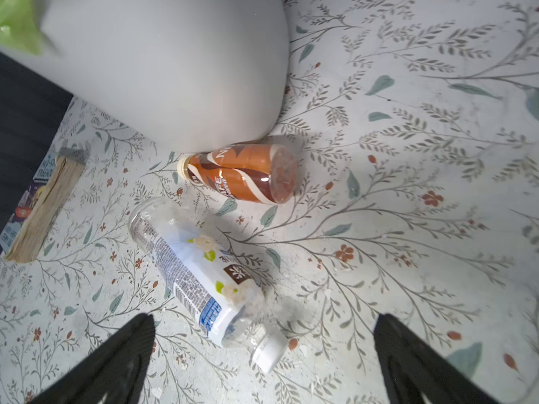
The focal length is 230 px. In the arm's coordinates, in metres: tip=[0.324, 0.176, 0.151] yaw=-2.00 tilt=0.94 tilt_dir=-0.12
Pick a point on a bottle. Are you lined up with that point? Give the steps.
Bottle: pixel (210, 283)
Going straight down, the gripper lands at: (321, 312)
Offset right in the picture ≈ -0.084 m
Offset up in the picture ≈ 0.023 m
Picture right, in the arm's axes = (cos(yaw), sin(yaw)) = (cos(-2.00), sin(-2.00)) = (-0.416, -0.909)
Picture up, in the arm's axes = (-sin(yaw), cos(yaw)) = (0.909, -0.416)
Move = offset right × picture right + offset up × picture up = -0.084 × (-0.416, -0.909) + 0.023 × (0.909, -0.416) = (0.056, 0.067) m
New position = tip + move = (0.324, 0.176) + (0.056, 0.067) = (0.380, 0.243) m
Length of the move = √(0.056² + 0.067²) = 0.087 m
Lined up (within 0.02 m)? 0.087 ≥ 0.02, so no
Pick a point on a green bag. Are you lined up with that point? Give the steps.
Green bag: pixel (1, 20)
Going straight down, the gripper lands at: (321, 312)
Offset right in the picture ≈ -0.127 m
Offset up in the picture ≈ 0.148 m
Picture right, in the arm's axes = (cos(yaw), sin(yaw)) = (cos(-2.00), sin(-2.00)) = (-0.416, -0.909)
Picture up, in the arm's axes = (-sin(yaw), cos(yaw)) = (0.909, -0.416)
Move = offset right × picture right + offset up × picture up = -0.127 × (-0.416, -0.909) + 0.148 × (0.909, -0.416) = (0.187, 0.054) m
New position = tip + move = (0.324, 0.176) + (0.187, 0.054) = (0.511, 0.230) m
Length of the move = √(0.187² + 0.054²) = 0.195 m
Lined up (within 0.02 m)? 0.195 ≥ 0.02, so no
